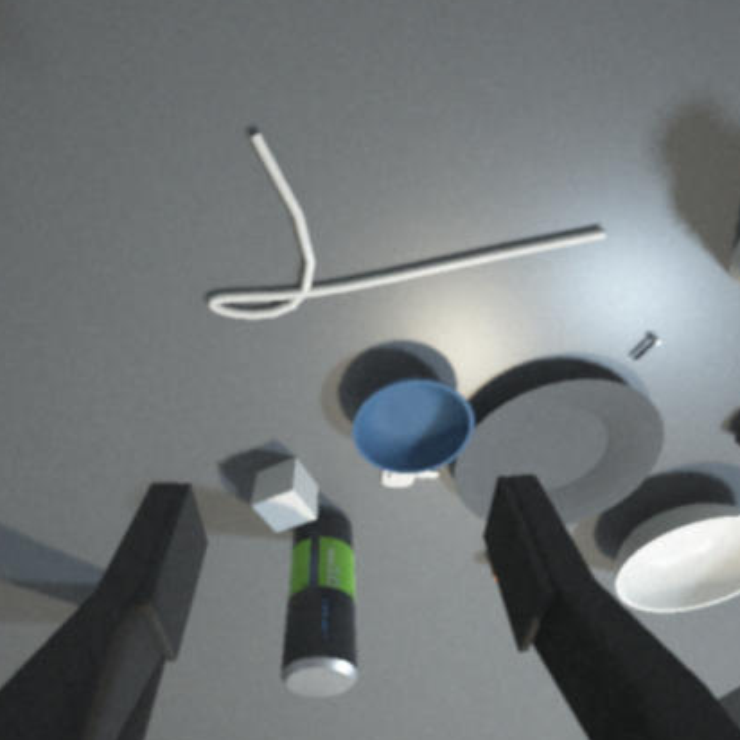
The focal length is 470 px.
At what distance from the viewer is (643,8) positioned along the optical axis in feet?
0.769

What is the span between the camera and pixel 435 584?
1.550 ft

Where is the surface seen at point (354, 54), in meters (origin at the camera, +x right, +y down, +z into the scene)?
(-0.008, -0.148, 0.235)

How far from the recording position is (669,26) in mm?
239

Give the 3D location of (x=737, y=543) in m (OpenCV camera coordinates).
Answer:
(0.339, 0.163, 0.434)

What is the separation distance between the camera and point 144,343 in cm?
30.7

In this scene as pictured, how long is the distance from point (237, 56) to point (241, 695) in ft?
2.295

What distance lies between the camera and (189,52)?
0.752ft

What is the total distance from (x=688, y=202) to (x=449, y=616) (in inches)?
17.54

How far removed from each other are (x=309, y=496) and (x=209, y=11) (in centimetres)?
29.8

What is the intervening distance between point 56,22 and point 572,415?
14.88 inches

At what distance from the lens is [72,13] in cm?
21.9

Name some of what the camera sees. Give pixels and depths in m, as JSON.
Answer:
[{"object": "bolt", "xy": [647, 347], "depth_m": 0.327}, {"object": "cube", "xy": [286, 494], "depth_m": 0.338}, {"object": "can", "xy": [320, 607], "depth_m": 0.319}, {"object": "key", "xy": [405, 480], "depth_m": 0.384}, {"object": "bowl", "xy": [412, 426], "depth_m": 0.353}, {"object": "plate", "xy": [564, 446], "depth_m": 0.373}]

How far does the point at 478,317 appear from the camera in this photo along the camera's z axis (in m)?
0.312

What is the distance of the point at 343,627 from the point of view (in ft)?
1.029
